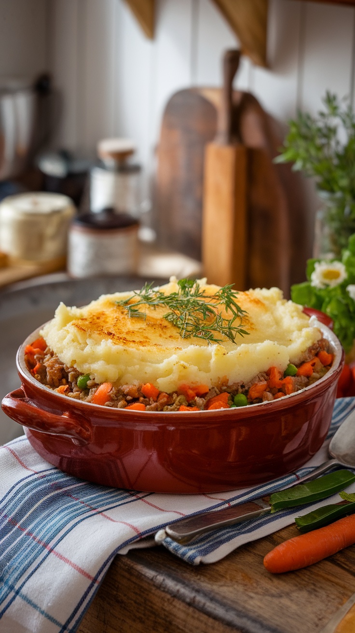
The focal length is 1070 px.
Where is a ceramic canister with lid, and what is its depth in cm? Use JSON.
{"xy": [103, 244], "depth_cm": 153.4}
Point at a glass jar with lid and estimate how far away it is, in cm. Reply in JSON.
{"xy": [116, 178], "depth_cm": 169.1}
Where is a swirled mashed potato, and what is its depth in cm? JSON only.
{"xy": [172, 354], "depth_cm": 88.9}
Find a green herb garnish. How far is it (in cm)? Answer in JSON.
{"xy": [192, 309], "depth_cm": 95.4}
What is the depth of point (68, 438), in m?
0.865
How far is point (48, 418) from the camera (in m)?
0.851
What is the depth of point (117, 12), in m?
1.795
